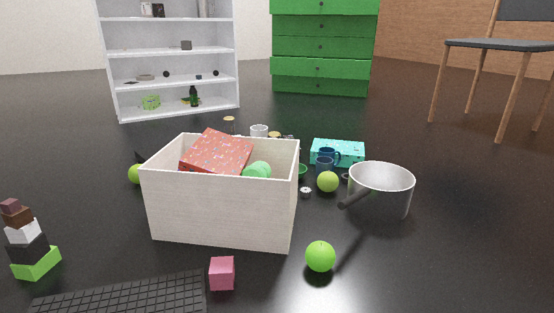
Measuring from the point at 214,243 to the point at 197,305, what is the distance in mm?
199

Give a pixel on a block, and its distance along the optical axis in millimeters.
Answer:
[23,233], 671 millimeters

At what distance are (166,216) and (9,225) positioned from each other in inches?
12.80

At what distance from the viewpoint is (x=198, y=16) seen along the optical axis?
1892mm

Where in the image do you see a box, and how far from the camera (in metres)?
(217, 154), 0.811 metres

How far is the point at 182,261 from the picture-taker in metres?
0.763

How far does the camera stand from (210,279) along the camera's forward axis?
0.666 m

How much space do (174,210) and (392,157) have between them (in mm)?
970

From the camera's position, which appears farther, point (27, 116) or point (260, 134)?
point (27, 116)

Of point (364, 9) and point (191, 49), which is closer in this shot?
point (191, 49)

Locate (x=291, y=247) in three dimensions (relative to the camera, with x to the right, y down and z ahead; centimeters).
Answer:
(3.9, 24.6, 81.1)

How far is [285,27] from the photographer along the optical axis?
2.282 m

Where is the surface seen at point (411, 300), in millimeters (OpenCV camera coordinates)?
(296, 317, 661)

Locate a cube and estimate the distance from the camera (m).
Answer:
[10,206], 0.649 m

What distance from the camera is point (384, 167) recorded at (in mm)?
1037

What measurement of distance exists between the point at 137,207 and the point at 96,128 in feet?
3.038

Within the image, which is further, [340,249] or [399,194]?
[399,194]

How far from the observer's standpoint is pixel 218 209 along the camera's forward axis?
2.495ft

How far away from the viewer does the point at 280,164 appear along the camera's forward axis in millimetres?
968

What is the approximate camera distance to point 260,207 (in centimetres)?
73.8
